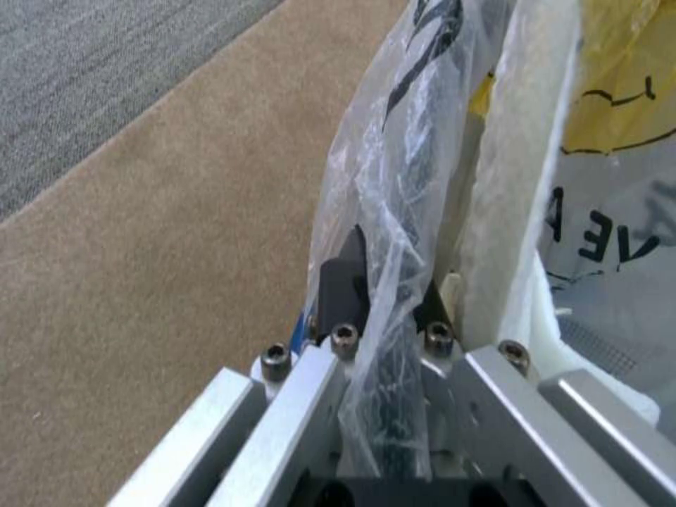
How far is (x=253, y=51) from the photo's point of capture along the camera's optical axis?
0.563m

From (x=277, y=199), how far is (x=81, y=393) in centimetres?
26.5

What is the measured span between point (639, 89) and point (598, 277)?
0.252 feet

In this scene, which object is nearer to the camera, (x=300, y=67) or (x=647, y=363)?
(x=647, y=363)

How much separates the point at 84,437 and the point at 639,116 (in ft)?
1.437

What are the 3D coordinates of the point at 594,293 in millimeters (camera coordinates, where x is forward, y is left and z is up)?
(194, -146, -16)

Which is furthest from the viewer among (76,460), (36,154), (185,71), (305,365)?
(185,71)

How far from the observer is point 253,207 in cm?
45.0

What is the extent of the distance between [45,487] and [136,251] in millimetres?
183

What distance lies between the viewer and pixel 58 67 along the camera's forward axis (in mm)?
465

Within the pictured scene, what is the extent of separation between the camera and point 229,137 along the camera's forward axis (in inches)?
19.09

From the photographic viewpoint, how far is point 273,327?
395 mm

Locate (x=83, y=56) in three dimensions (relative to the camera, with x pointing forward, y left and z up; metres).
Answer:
(0.482, 0.360, 0.212)

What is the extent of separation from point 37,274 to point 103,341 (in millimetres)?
91

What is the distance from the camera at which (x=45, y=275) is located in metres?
0.358

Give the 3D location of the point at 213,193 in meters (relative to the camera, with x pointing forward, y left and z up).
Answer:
(0.444, 0.160, 0.061)

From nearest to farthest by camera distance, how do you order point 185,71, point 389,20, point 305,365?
point 305,365, point 185,71, point 389,20

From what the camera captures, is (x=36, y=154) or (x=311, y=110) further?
(x=311, y=110)

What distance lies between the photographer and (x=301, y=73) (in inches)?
22.43

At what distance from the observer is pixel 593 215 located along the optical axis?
18.1 cm

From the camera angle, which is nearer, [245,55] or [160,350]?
[160,350]

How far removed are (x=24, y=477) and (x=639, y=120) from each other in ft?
1.537

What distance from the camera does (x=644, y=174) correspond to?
16.1cm
